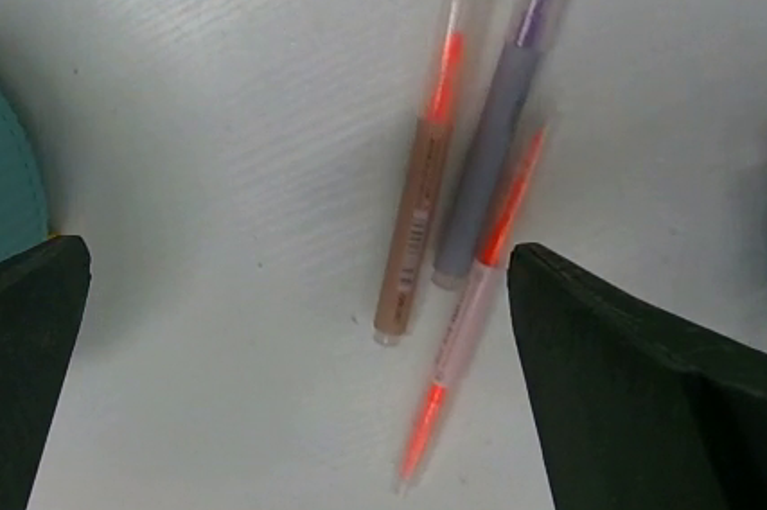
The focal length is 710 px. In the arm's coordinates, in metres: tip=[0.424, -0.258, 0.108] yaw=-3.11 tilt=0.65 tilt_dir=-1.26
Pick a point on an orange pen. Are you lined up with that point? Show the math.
Orange pen: at (460, 6)
Spot straight below the gripper: (357, 162)
Offset right in the picture ≈ 0.031 m
Offset up in the picture ≈ 0.050 m
Picture right, in the arm's axes = (cos(yaw), sin(yaw)) = (cos(-3.11), sin(-3.11)) = (-1.000, -0.032)
Picture up, in the arm's axes = (-sin(yaw), cos(yaw)) = (0.032, -1.000)
Move = offset right · picture right + offset up · picture up = 0.031 · (-1.000, -0.032) + 0.050 · (0.032, -1.000) = (-0.029, -0.051) m
Goal = tip + move = (0.424, -0.258) + (-0.029, -0.051) = (0.395, -0.309) m
Length of the move = √((-0.029)² + (-0.051)²) = 0.059 m
Lined up (within 0.02 m)? 0.059 ≥ 0.02, so no
